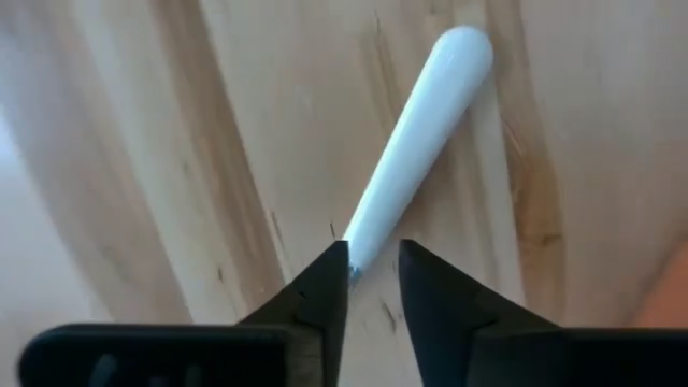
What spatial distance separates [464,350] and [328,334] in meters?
0.025

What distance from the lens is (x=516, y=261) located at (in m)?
0.126

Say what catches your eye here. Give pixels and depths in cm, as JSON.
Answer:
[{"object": "white-handled metal fork", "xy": [414, 140], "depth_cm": 11.0}, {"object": "pale wooden table", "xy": [195, 128], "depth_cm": 12.6}]

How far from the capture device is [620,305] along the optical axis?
0.412ft

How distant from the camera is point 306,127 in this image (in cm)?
12.2

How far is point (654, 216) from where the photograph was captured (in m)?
0.117

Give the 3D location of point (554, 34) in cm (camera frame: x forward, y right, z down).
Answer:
(10.7, 6.5, -5.0)

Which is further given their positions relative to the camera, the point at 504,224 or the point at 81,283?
the point at 81,283

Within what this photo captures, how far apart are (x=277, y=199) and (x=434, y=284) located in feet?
0.235

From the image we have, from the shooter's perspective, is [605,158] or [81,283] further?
[81,283]

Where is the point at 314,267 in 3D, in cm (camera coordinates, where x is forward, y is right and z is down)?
(8.3, -0.8, 1.7)

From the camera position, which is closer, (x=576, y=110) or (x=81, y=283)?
(x=576, y=110)

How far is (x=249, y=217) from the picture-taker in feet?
0.432

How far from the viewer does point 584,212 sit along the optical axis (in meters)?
0.119

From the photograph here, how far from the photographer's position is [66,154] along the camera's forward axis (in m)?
0.133

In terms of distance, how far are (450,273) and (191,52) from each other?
0.110 m

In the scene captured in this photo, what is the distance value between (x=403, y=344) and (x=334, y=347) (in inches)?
2.93

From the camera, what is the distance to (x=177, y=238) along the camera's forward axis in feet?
0.448
